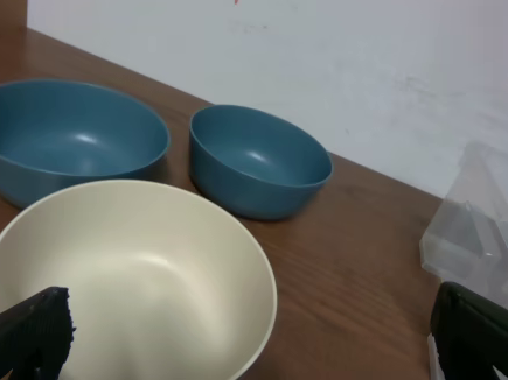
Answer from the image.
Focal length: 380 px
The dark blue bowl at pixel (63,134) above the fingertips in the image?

Yes.

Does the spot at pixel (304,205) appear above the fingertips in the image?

Yes.

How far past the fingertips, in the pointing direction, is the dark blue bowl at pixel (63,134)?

The dark blue bowl at pixel (63,134): 0.307 m.

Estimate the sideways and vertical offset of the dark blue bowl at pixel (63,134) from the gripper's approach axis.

The in-plane displacement from the gripper axis to the dark blue bowl at pixel (63,134) amounts to 0.193 m left and 0.070 m down.

